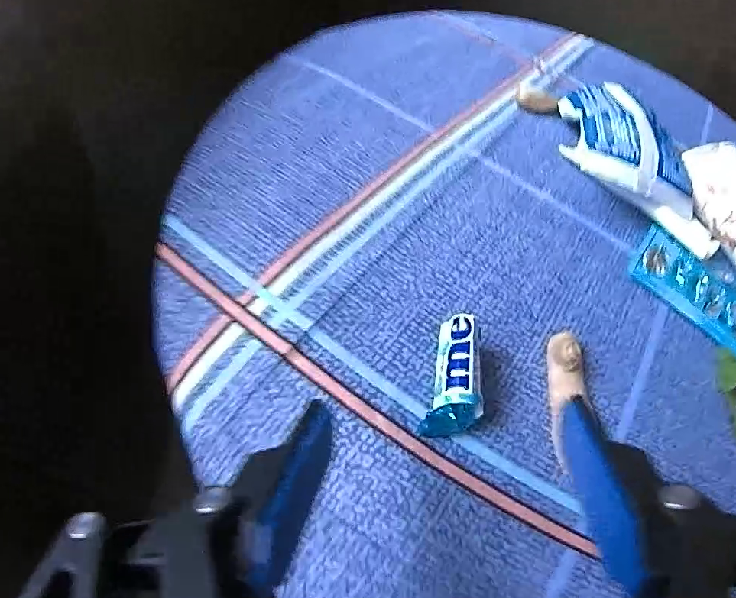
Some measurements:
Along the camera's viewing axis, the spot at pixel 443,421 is 0.17 m out.
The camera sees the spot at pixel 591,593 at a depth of 0.14 m.
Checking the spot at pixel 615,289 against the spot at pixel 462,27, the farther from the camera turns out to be the spot at pixel 462,27.
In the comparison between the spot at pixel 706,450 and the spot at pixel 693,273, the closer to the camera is the spot at pixel 706,450.
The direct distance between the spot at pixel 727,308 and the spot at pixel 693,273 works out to 0.03 m.
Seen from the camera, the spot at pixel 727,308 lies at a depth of 0.21 m.
